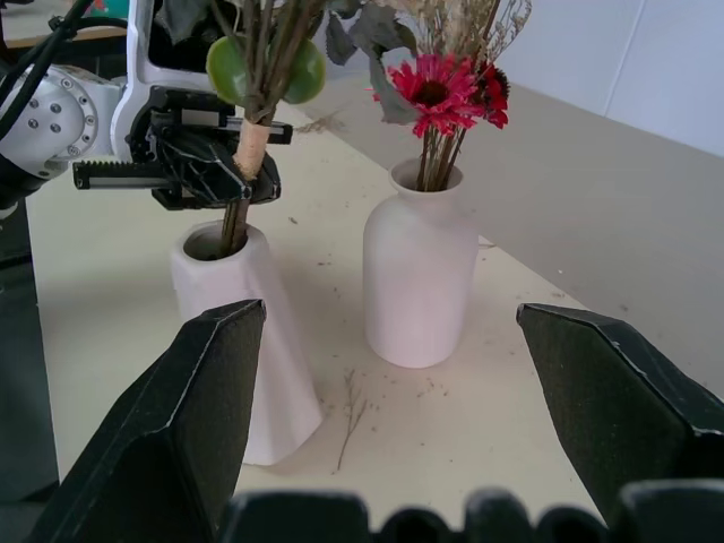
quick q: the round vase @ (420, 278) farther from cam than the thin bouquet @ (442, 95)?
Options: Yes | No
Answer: Yes
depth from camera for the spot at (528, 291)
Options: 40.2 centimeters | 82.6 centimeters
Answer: 40.2 centimeters
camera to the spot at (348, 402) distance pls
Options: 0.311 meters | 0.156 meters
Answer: 0.311 meters
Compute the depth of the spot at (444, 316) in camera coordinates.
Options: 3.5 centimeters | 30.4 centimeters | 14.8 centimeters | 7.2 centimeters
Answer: 30.4 centimeters
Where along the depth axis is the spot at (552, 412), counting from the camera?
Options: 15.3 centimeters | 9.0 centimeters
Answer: 9.0 centimeters
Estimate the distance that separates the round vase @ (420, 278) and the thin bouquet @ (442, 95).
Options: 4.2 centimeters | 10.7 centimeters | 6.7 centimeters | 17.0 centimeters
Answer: 10.7 centimeters
